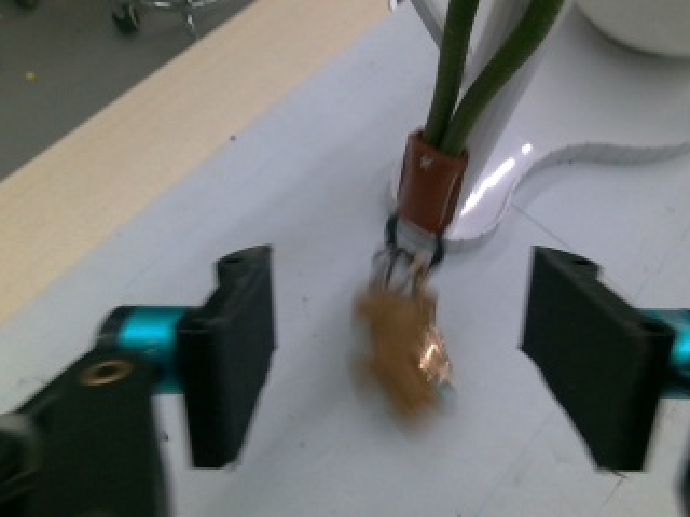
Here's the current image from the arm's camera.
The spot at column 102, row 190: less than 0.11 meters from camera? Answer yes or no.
no
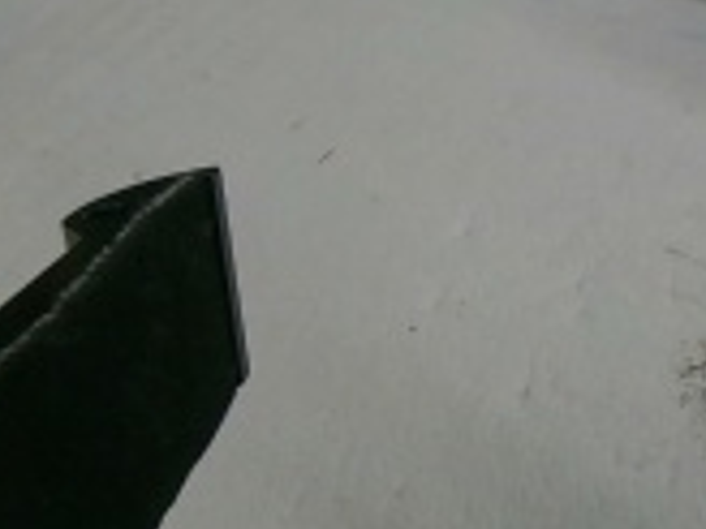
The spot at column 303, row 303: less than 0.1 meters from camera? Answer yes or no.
no
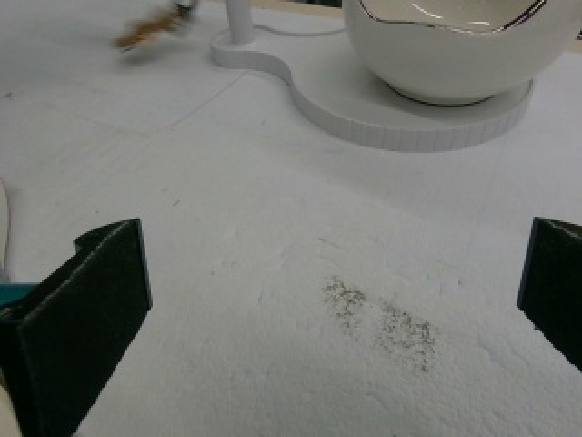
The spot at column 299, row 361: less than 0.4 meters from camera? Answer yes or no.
yes
